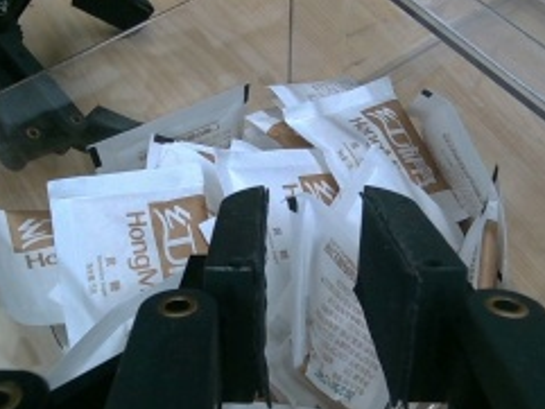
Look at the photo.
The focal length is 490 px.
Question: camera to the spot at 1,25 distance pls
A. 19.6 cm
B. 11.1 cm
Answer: A

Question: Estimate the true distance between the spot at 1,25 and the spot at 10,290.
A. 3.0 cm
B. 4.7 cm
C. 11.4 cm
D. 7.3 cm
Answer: C

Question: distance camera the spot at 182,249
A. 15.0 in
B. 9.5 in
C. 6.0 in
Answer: C

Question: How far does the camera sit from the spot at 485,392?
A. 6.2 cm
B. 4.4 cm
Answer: A

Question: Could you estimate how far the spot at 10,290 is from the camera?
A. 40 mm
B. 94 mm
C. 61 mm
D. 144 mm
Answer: D

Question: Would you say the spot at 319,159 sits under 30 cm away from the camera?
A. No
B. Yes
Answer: B

